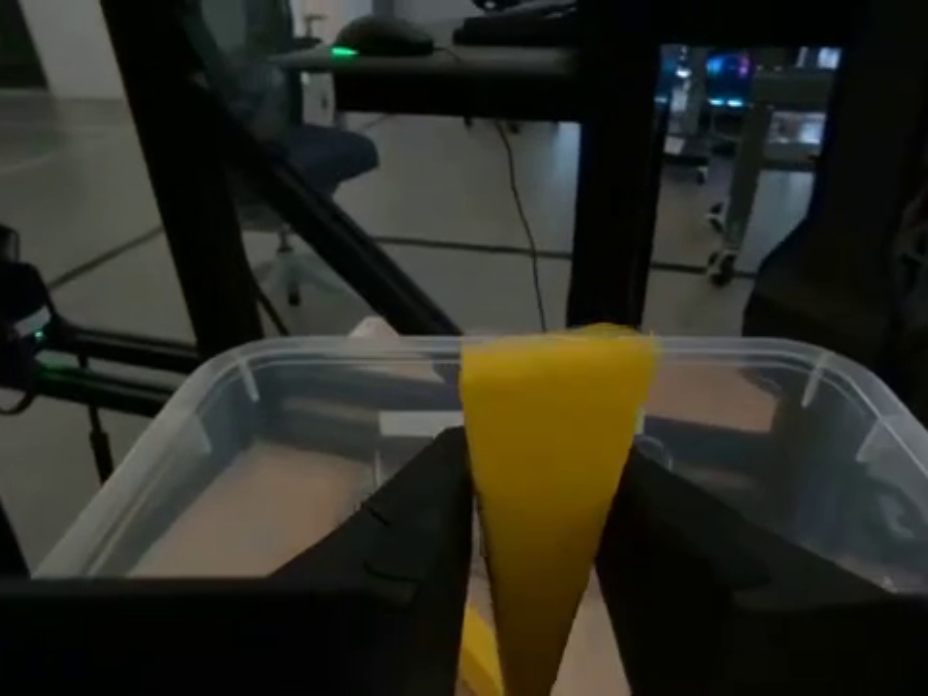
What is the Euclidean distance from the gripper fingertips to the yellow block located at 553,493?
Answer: 2.5 cm
